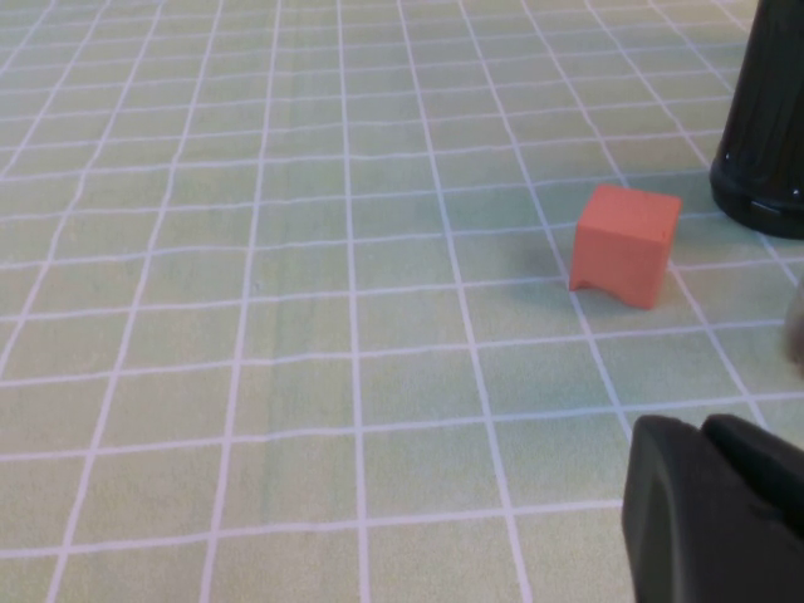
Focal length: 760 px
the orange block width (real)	4 centimeters
